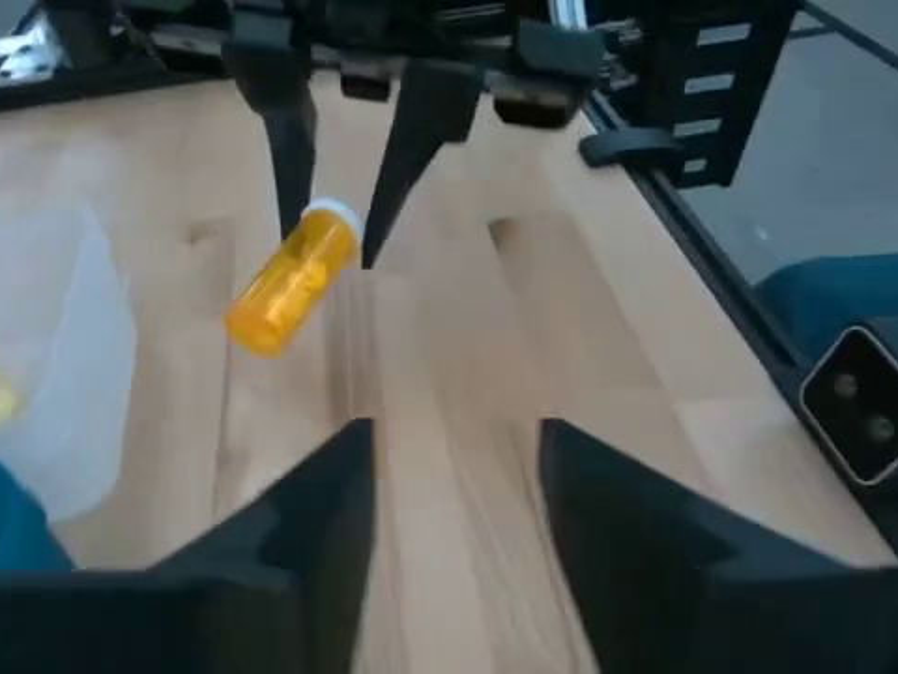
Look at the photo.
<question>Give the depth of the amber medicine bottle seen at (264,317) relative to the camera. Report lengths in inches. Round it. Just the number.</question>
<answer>8</answer>
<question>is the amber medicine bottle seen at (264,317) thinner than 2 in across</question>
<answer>Yes.</answer>
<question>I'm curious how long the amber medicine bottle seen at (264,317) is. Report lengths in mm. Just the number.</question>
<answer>65</answer>
